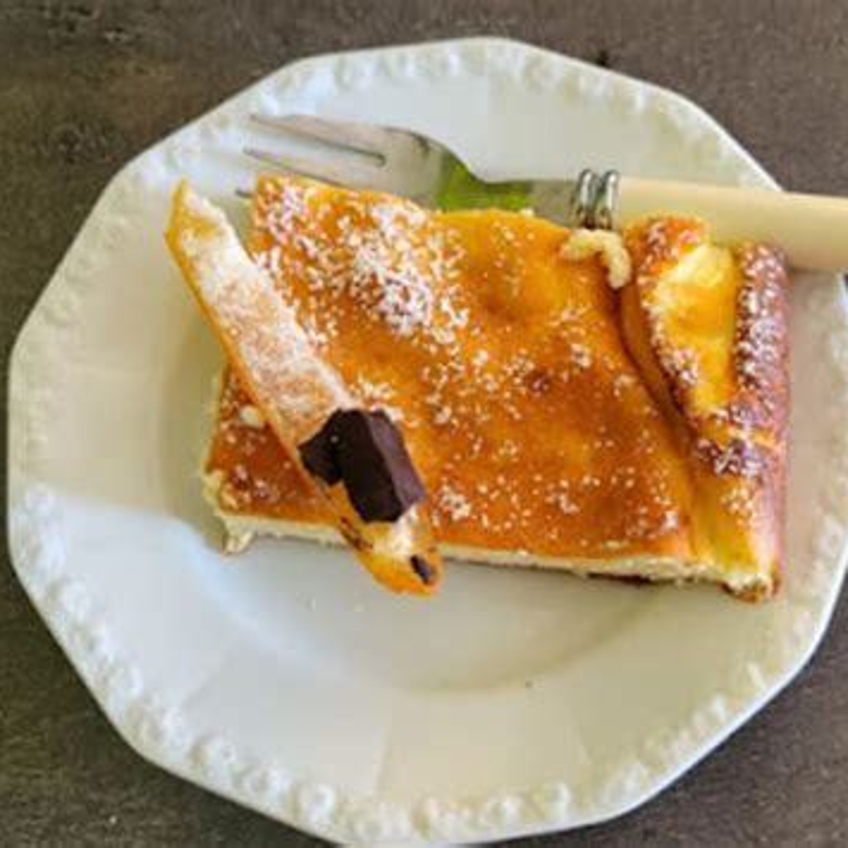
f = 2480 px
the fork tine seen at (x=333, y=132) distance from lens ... 0.568 metres.
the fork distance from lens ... 0.544 metres.
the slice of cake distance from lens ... 0.527 metres.
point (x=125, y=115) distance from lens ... 0.609 metres.
